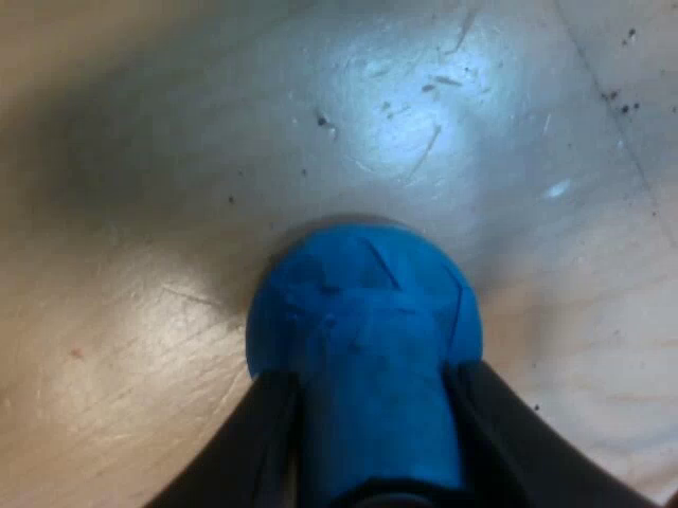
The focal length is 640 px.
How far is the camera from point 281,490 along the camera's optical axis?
98 millimetres

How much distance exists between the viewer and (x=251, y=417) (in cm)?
9.7

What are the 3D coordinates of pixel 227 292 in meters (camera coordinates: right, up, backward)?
(-0.025, -0.005, -0.134)

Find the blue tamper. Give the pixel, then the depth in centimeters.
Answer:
(366, 302), 11.4 centimeters

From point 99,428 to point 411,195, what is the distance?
84mm

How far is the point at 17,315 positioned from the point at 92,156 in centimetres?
3.7

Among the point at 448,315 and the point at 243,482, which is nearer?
the point at 243,482

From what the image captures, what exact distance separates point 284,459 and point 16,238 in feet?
0.229

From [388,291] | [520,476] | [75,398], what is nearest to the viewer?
[520,476]

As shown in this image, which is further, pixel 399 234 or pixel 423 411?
pixel 399 234

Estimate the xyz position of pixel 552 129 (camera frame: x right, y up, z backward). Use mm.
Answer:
(42, 29, -131)

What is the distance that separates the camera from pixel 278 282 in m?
0.123

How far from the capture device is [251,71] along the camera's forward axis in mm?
120

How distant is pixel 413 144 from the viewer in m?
0.129

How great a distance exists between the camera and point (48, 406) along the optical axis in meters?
0.138

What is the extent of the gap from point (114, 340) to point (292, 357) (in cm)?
4.4

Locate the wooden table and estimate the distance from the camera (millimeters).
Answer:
(148,212), 126 millimeters

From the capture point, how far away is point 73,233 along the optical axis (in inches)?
4.96

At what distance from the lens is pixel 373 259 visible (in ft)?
0.395
